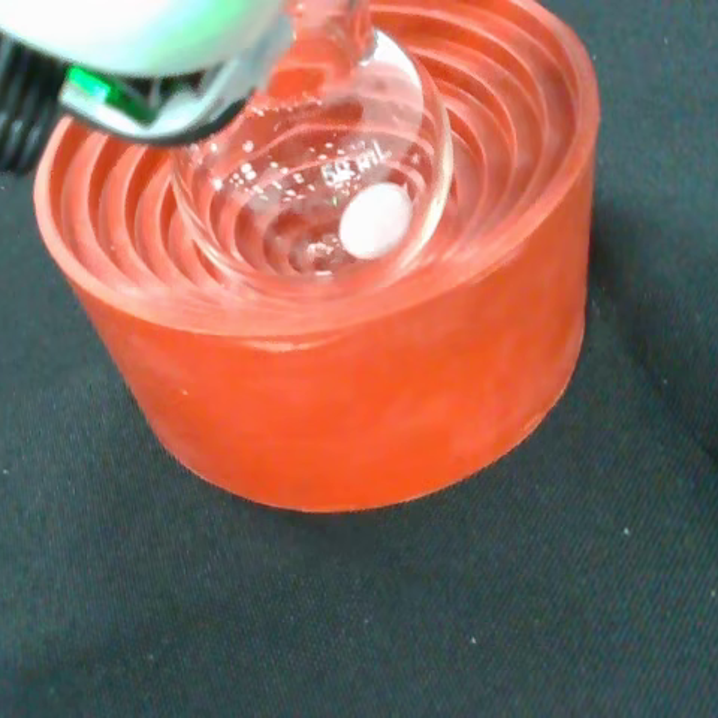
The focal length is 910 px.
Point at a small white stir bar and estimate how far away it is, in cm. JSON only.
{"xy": [376, 223], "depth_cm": 14.2}
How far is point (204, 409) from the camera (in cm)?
14.7
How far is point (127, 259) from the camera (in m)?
0.155
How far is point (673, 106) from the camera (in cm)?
21.0
